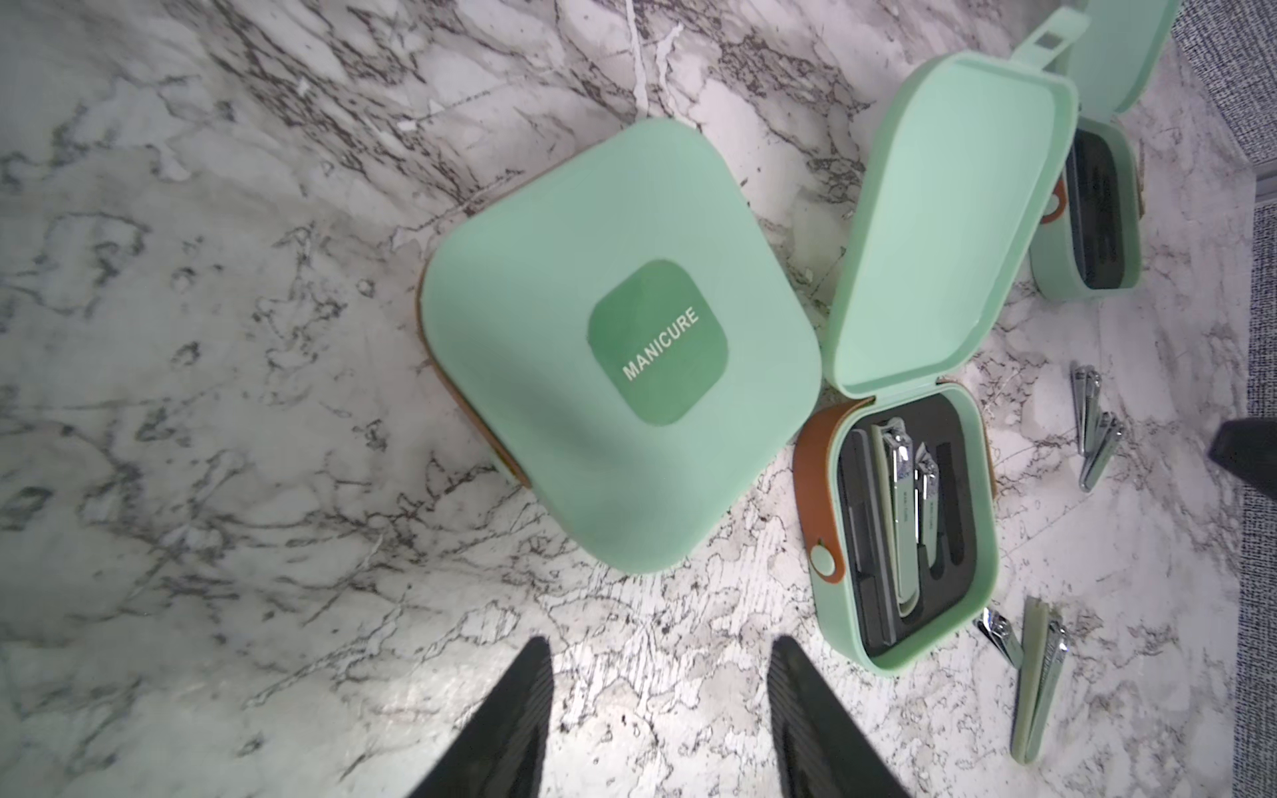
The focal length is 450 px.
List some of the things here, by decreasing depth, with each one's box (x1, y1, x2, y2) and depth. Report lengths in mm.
1. silver nail clipper: [1079, 413, 1126, 493]; 314 mm
2. silver nail clipper: [1083, 367, 1101, 455]; 297 mm
3. green nail file: [1011, 597, 1050, 763]; 257 mm
4. silver nail clipper: [1025, 613, 1071, 763]; 252 mm
5. silver nail clipper: [974, 608, 1024, 669]; 244 mm
6. silver nail clipper: [915, 443, 939, 567]; 203 mm
7. silver nail clipper: [881, 418, 919, 616]; 191 mm

